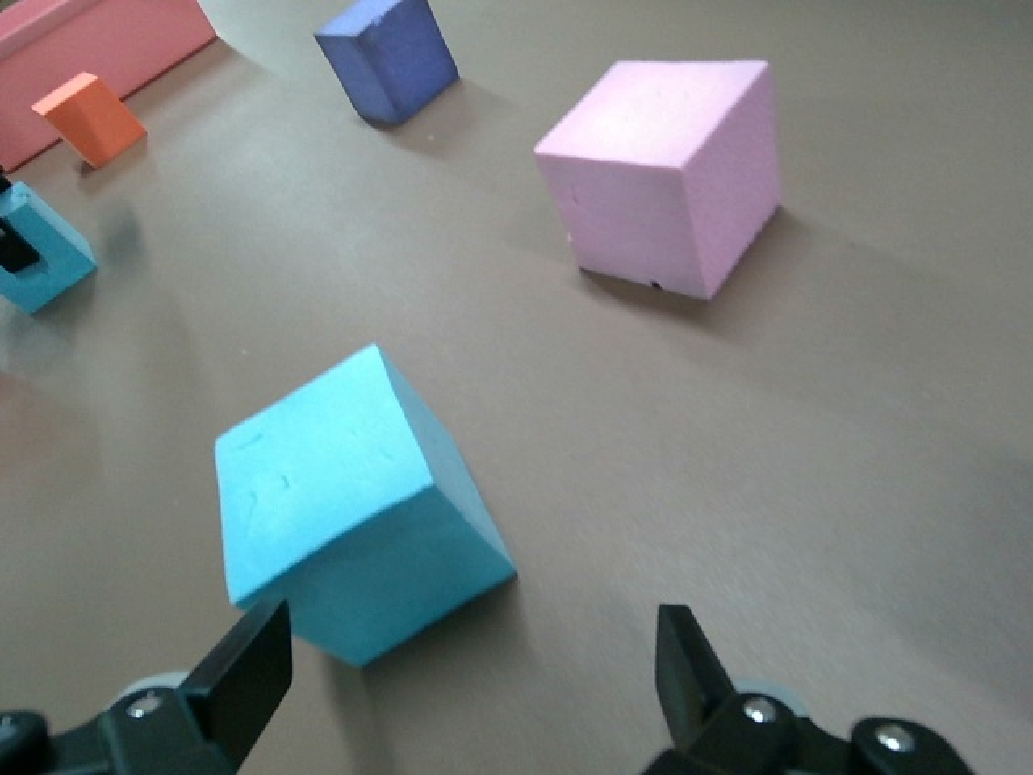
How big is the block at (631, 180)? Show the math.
Real size ≈ 9.2 cm
Opposite edges: (546, 180), (778, 180)
Size in pixels = 778 − 546 = 232 px
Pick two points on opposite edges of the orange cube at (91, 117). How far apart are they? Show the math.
Real size ≈ 6.5 cm
Opposite edges: (68, 141), (116, 93)
Size in pixels = √((116 − 68)² + (141 − 93)²) = 68 px
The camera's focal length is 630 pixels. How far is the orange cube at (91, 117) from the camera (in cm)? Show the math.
Distance from the camera = focal length × real size / size in pixels = 630 × 6.5 / 68 = 60.2 cm
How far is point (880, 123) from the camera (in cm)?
26.9
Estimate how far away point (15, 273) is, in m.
0.445
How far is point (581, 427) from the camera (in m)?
0.226
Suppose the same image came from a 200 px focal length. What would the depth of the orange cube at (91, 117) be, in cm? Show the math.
Distance from the camera = focal length × real size / size in pixels = 200 × 6.5 / 68 = 19.1 cm
